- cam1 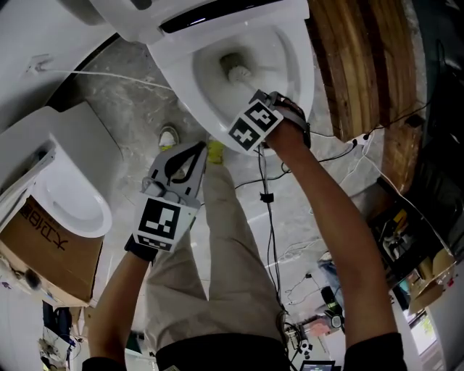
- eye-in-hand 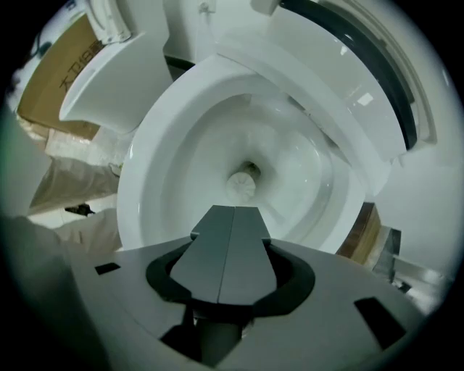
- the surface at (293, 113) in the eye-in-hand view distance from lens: 17.9 cm
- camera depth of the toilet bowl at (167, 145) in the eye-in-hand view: 12.7 cm
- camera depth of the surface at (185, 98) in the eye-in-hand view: 11.8 cm
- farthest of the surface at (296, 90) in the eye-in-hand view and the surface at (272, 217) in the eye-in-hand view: the surface at (272, 217) in the eye-in-hand view
